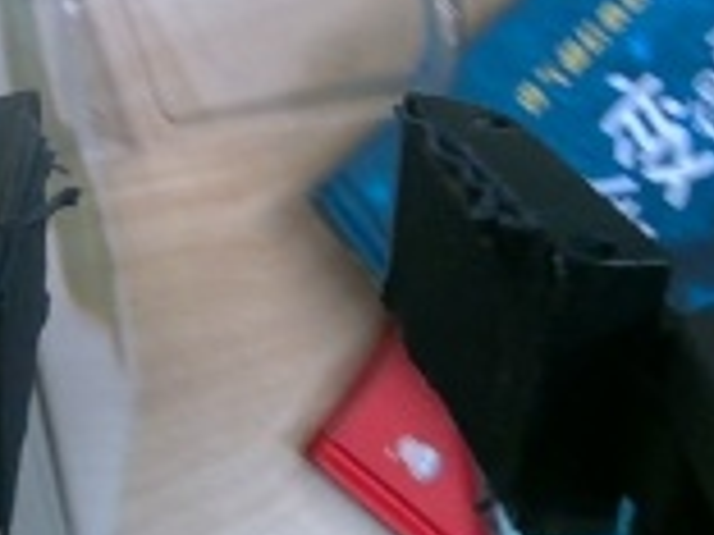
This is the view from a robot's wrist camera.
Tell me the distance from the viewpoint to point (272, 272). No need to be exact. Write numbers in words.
Twenty-nine centimetres.
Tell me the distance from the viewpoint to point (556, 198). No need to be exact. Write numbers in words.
Nine centimetres.
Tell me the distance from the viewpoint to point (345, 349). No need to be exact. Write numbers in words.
Thirty centimetres.
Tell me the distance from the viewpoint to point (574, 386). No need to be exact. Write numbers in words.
Nine centimetres.
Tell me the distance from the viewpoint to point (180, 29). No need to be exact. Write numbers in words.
Twenty-seven centimetres.
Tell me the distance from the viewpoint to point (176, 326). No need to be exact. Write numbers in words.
Twenty-seven centimetres.
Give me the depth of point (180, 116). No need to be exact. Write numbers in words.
Twenty-seven centimetres.
